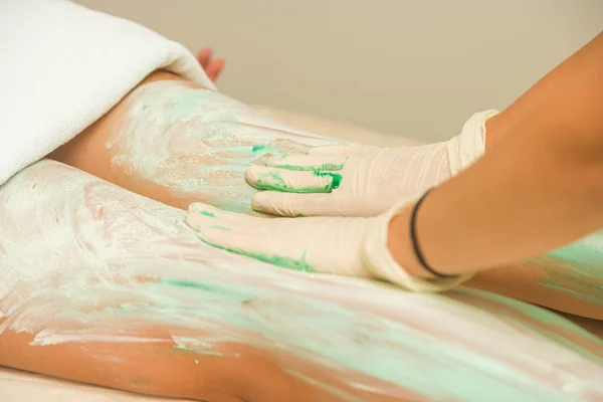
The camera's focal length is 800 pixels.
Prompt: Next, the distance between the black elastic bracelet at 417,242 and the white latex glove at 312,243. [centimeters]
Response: 9.9 centimeters

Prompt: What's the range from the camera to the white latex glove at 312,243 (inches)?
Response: 24.5 inches

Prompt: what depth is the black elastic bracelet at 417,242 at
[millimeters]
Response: 554 millimeters

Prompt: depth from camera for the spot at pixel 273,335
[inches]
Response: 23.3 inches

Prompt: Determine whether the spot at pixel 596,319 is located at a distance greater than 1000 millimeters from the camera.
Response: no

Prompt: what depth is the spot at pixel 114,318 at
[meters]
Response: 0.612 meters

